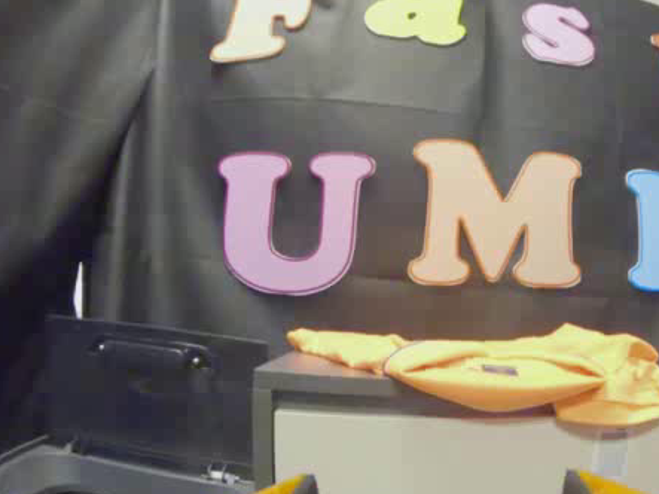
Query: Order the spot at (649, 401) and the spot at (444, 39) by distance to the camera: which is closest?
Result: the spot at (649, 401)
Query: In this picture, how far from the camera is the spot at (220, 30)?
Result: about 0.965 m
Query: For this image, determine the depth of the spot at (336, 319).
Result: about 0.867 m
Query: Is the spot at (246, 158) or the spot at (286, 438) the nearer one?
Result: the spot at (286, 438)
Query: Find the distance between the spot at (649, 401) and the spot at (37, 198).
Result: about 0.841 m
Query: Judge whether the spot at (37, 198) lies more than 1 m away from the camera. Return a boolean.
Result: false
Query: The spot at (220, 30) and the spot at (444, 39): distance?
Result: about 0.485 m
